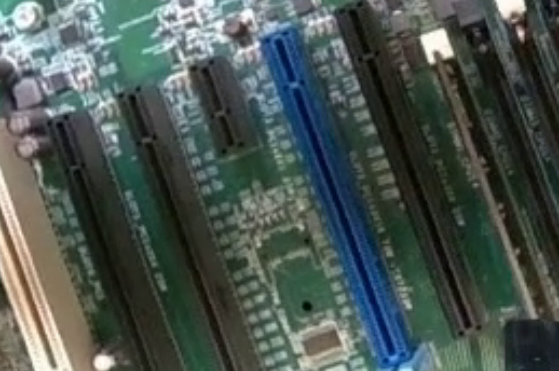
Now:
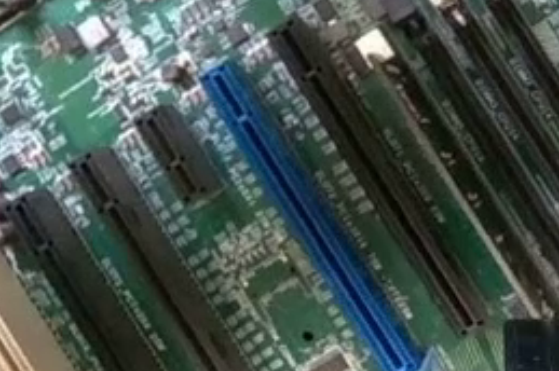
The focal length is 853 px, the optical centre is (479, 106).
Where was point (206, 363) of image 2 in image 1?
[207, 311]
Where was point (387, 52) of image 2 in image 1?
[448, 52]
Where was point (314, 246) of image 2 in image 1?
[335, 221]
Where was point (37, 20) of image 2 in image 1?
out of view
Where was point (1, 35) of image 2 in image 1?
out of view
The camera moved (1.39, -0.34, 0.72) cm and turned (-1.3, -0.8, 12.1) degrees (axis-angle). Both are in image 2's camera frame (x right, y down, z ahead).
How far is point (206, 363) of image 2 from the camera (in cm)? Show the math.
In image 1: (207, 311)
Lens distortion: small
Without the rotation = (207, 311) rotated by (1.3, 0.8, -12.1) degrees = (268, 341)
Shift in x = 268 - 206 = 62 px
Pixels from centre = 268 - 479 = -211 px
Depth = (focal length * move right - pixels from centre * move ahead) / shift = (853 * 1.39 - (-211) * 0.72) / 62 = (1185.67 - (-151.92)) / 62 = 1337.59 / 62 = 21.6 cm
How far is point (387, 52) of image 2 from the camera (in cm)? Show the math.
In image 1: (448, 52)
Lens distortion: small
Without the rotation = (448, 52) rotated by (1.3, 0.8, -12.1) degrees = (447, 39)
Shift in x = 447 - 387 = 60 px
Pixels from centre = 447 - 479 = -32 px
Depth = (focal length * move right - pixels from centre * move ahead) / shift = (853 * 1.39 - (-32) * 0.72) / 60 = (1185.67 - (-23.04)) / 60 = 1208.71 / 60 = 20.1 cm
